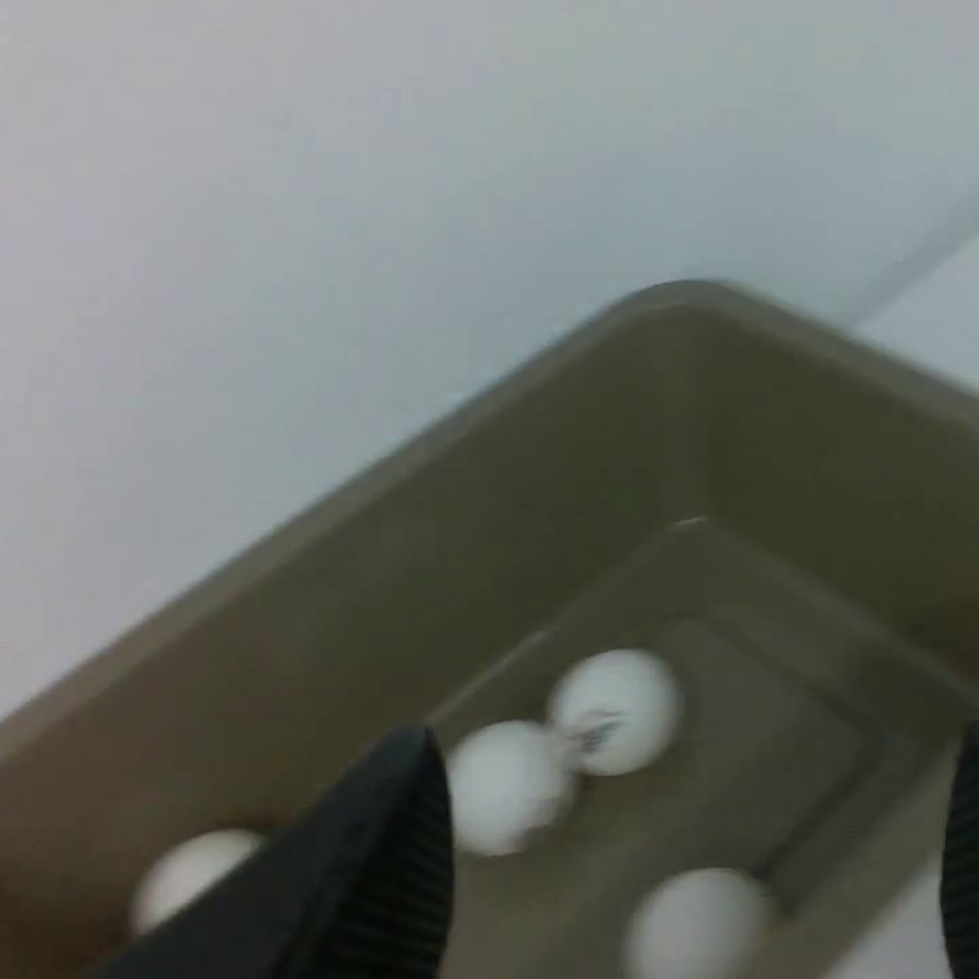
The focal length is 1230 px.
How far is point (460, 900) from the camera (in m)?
0.399
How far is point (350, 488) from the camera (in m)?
0.402
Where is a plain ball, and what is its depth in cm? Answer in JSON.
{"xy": [182, 861], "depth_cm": 38.1}
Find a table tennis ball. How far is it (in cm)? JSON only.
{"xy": [617, 691], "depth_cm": 40.6}
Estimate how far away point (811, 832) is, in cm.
39.7
